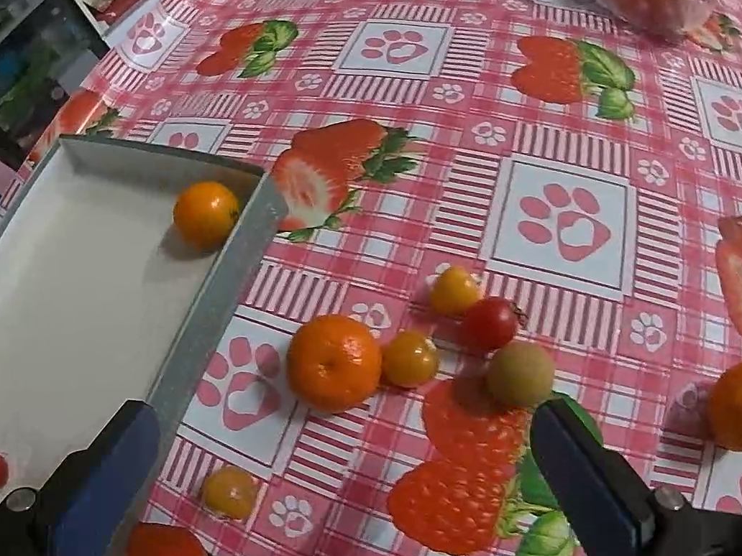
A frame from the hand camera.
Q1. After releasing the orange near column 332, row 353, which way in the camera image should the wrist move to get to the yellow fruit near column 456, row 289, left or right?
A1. Right.

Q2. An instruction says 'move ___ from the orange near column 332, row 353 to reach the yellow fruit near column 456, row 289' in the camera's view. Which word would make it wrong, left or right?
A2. Left.

